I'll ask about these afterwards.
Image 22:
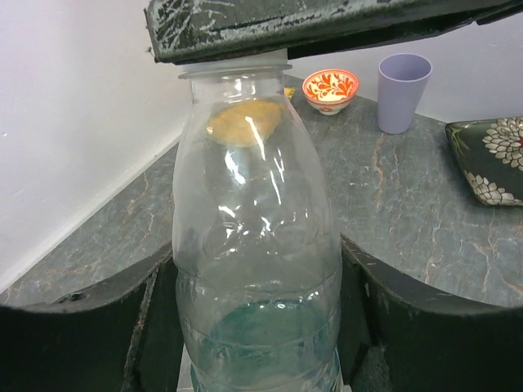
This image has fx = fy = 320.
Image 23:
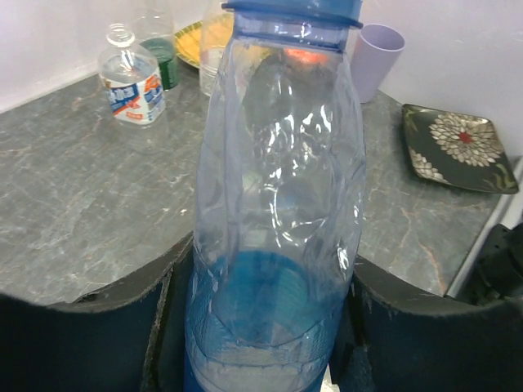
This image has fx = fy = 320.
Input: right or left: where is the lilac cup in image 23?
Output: Right
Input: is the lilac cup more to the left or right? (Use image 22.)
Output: Right
